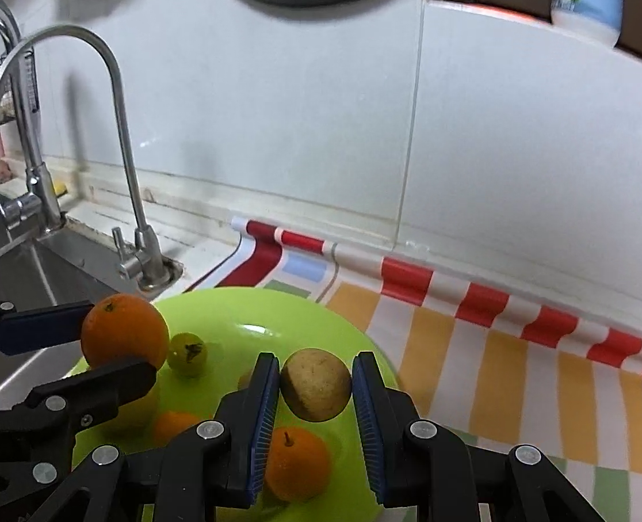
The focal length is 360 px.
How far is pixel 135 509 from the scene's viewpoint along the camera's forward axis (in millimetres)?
60

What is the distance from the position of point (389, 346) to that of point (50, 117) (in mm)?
667

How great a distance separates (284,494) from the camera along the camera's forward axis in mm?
144

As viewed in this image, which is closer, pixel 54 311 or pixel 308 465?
pixel 54 311

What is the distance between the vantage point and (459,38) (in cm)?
20.1

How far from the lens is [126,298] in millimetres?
139

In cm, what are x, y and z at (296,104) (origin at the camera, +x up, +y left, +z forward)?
(13.4, 2.1, 28.4)

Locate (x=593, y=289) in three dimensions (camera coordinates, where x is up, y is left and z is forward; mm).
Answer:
(-24, -235, 239)

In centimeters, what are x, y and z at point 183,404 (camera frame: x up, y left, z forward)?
(-9.3, 8.9, 20.4)

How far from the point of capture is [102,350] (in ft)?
0.409

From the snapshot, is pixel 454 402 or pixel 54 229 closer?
pixel 454 402

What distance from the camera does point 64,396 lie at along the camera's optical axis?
89mm

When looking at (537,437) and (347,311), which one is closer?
(537,437)

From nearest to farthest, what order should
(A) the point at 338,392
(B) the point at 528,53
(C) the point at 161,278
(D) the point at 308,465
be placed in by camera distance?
(A) the point at 338,392
(D) the point at 308,465
(B) the point at 528,53
(C) the point at 161,278

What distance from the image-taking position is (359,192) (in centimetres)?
30.2

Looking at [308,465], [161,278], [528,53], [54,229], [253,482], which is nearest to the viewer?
[253,482]

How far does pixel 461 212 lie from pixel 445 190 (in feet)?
0.075

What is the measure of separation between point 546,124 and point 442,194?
0.103m

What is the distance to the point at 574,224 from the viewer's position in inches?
8.91

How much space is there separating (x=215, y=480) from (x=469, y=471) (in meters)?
0.056

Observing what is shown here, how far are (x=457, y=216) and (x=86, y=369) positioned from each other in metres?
0.304

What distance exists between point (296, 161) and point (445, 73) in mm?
153

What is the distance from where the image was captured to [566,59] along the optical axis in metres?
0.171
